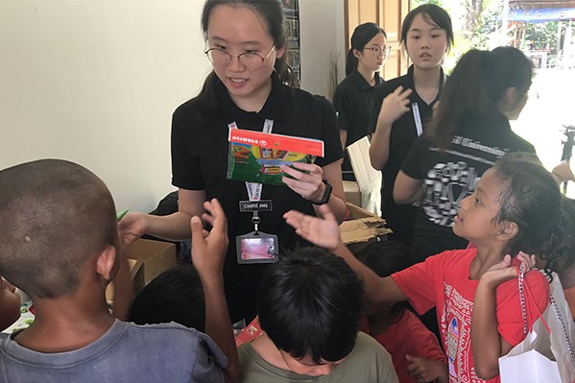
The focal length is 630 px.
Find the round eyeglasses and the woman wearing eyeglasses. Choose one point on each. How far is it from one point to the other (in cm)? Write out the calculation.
Round eyeglasses: at (242, 58), depth ≈ 131.2 cm
Woman wearing eyeglasses: at (359, 83), depth ≈ 266.9 cm
Difference across the image ≈ 32.8 cm
Depth difference = 266.9 - 131.2 = 135.7 cm
Straight-line distance = sqrt(difference across the image^2 + depth difference^2) = sqrt(32.8^2 + 135.7^2) = 139.6 cm
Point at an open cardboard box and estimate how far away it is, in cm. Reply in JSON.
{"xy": [147, 262], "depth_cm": 182.6}
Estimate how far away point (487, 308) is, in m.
1.19
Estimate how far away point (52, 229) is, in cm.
92.4
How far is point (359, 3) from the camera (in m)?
3.41
